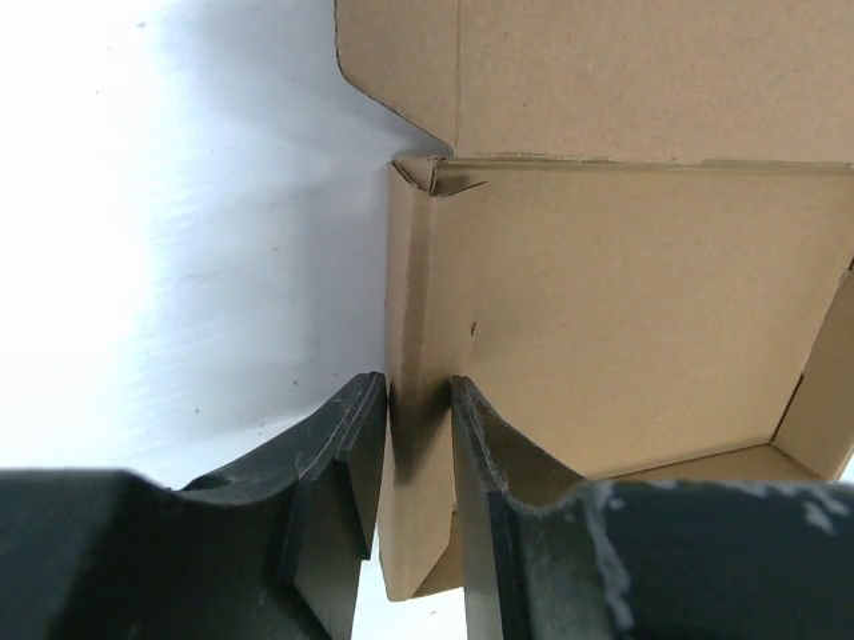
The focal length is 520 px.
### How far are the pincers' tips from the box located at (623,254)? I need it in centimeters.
8 centimeters.

